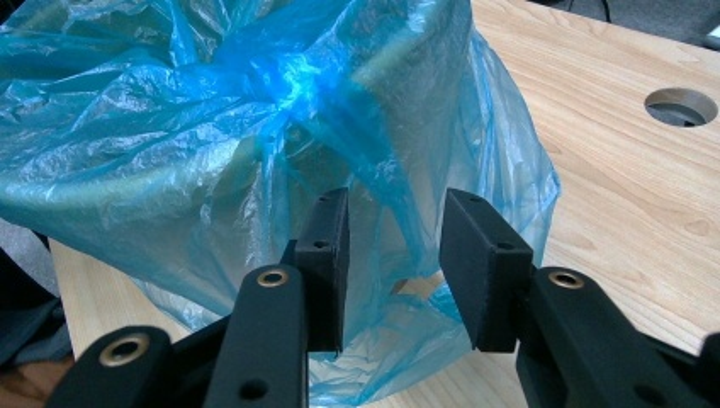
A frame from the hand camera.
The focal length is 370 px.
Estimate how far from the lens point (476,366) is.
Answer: Maybe 23.2 cm.
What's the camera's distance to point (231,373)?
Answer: 4.9 cm from the camera.
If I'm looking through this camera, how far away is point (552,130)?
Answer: 33.0 cm.
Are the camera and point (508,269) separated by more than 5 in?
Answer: no
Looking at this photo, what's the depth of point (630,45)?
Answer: Looks like 37.2 cm.
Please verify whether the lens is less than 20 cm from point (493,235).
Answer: yes
